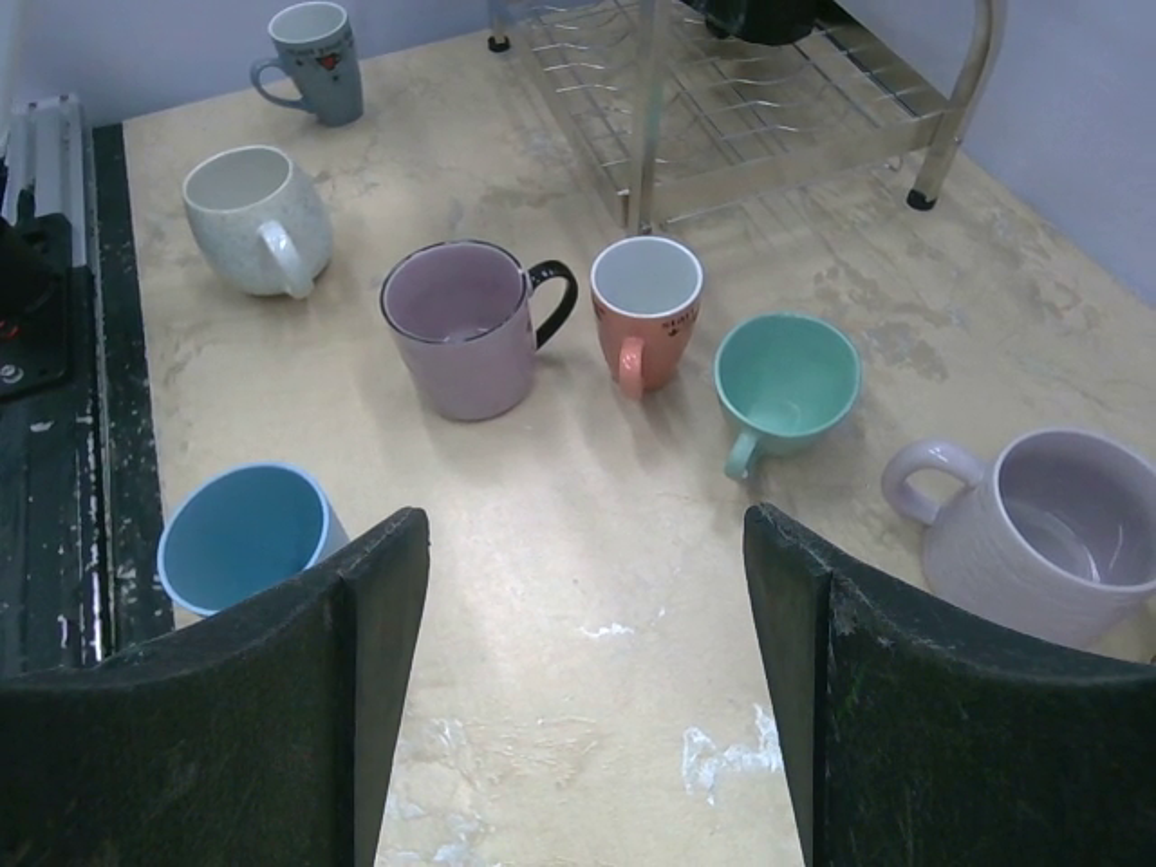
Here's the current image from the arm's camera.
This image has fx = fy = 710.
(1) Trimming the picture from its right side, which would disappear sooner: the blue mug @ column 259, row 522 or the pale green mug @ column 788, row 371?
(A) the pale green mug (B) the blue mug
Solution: A
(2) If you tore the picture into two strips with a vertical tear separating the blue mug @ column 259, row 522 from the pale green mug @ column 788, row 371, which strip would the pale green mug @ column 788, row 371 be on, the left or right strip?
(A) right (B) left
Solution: A
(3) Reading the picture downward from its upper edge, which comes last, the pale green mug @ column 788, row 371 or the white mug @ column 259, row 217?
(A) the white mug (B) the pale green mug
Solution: B
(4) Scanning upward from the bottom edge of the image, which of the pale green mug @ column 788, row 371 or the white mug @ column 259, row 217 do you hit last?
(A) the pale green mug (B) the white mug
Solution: B
